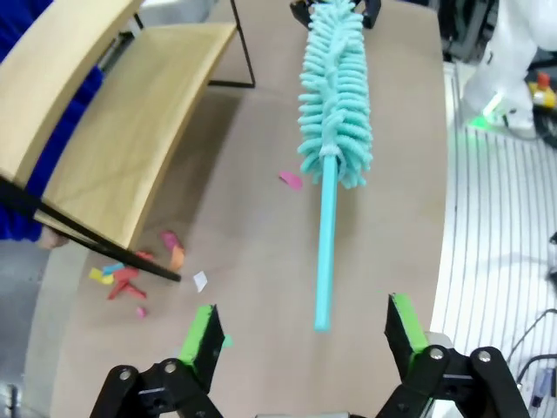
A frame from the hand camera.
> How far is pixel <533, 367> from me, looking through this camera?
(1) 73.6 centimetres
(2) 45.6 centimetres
(2) 45.6 centimetres
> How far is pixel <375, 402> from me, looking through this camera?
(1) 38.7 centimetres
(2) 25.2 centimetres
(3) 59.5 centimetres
(1) 38.7 centimetres
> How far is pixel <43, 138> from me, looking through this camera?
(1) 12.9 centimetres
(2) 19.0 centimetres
(2) 19.0 centimetres
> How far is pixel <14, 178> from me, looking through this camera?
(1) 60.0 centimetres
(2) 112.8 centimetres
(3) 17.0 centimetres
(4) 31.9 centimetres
(3) 17.0 centimetres
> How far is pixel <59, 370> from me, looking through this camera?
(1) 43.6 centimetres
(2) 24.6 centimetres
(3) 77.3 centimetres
(1) 43.6 centimetres
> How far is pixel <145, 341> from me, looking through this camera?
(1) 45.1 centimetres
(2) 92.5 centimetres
(1) 45.1 centimetres
